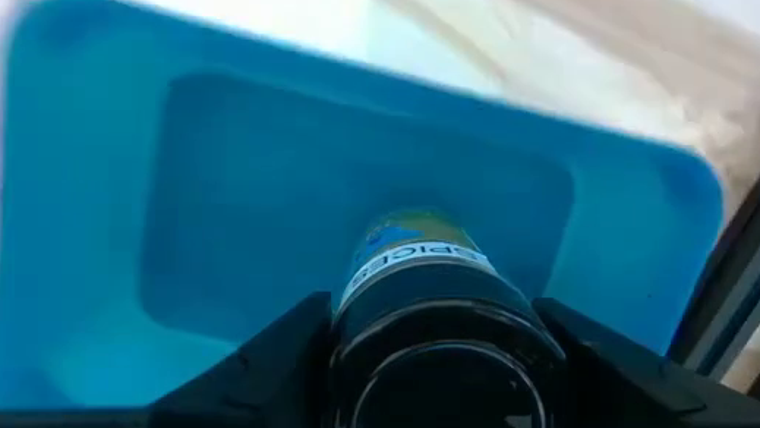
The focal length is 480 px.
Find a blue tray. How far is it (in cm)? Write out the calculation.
Pixel: (211, 150)
Opposite edges: (1, 197), (717, 231)
Apparent size = sqrt((717 - 1)**2 + (231 - 197)**2) = 717 px
Real size ~ 29.1 cm
Distance from the camera = focal length * real size / apparent size = 480 * 29.1 / 717 = 19.5 cm
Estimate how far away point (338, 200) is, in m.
0.19
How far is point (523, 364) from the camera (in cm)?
7.5
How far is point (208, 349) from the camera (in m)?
0.20
